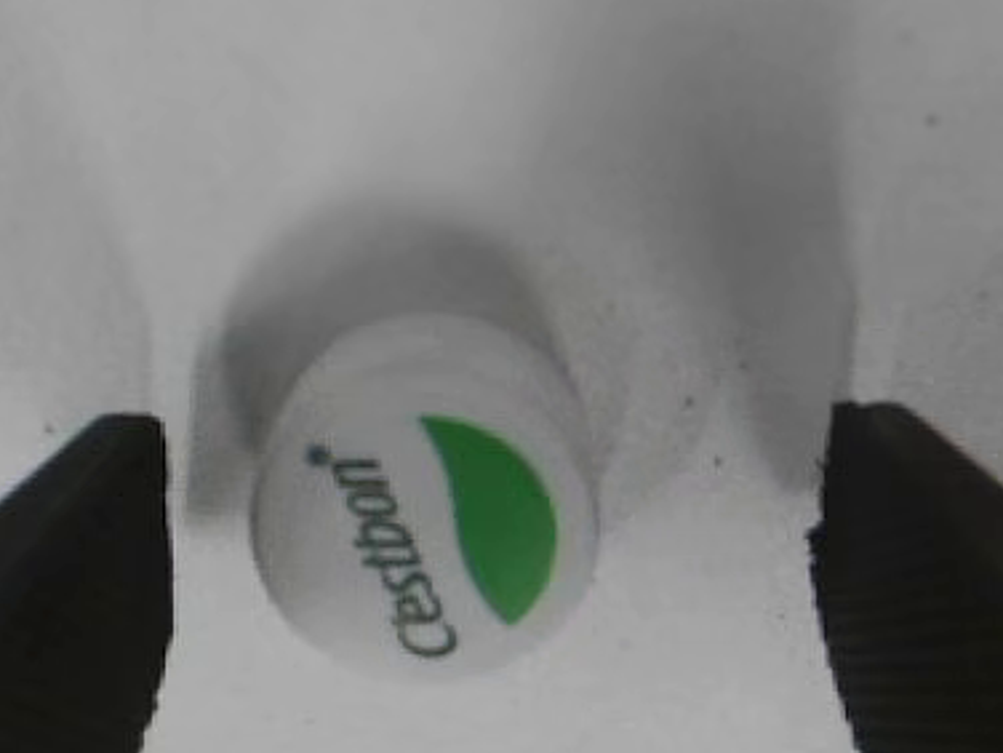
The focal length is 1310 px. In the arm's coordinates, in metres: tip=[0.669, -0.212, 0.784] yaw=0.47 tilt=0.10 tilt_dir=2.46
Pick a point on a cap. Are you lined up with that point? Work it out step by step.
Cap: at (425, 522)
Going straight down, the gripper lands at: (500, 508)
Gap right in the image: about -0.006 m
Gap up in the image: about 0.005 m
Image right, in the arm's axes = (cos(yaw), sin(yaw)) = (cos(0.47), sin(0.47)) = (0.892, 0.453)
Image up, in the arm's axes = (-sin(yaw), cos(yaw)) = (-0.453, 0.892)
Move = gap right * image right + gap up * image up = -0.006 * (0.892, 0.453) + 0.005 * (-0.453, 0.892) = (-0.008, 0.002) m
Target = tip + move = (0.669, -0.212) + (-0.008, 0.002) = (0.661, -0.210) m
Distance to move = sqrt((-0.008)^2 + 0.002^2) = 0.008 m
Lined up (within 0.02 m)? 0.008 < 0.02, so yes
